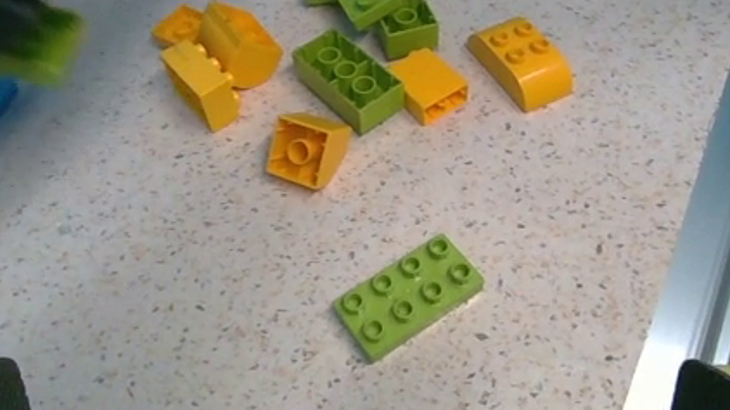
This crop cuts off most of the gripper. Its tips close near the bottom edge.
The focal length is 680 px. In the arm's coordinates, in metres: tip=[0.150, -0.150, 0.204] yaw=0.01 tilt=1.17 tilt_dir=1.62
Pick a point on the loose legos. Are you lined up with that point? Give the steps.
Loose legos: at (348, 75)
Where the gripper would land, going straight down: below the picture
Error right in the picture: about -0.019 m
Error up in the picture: about 0.249 m
Picture right, in the arm's axes = (cos(yaw), sin(yaw)) = (cos(0.01), sin(0.01)) = (1.000, 0.010)
Picture up, in the arm's axes = (-sin(yaw), cos(yaw)) = (-0.010, 1.000)
Move = error right * picture right + error up * picture up = -0.019 * (1.000, 0.010) + 0.249 * (-0.010, 1.000) = (-0.021, 0.249) m
New position = tip + move = (0.150, -0.150) + (-0.021, 0.249) = (0.129, 0.099) m
Distance to move = sqrt((-0.021)^2 + 0.249^2) = 0.250 m
Lined up (within 0.02 m)? 0.250 >= 0.02, so no
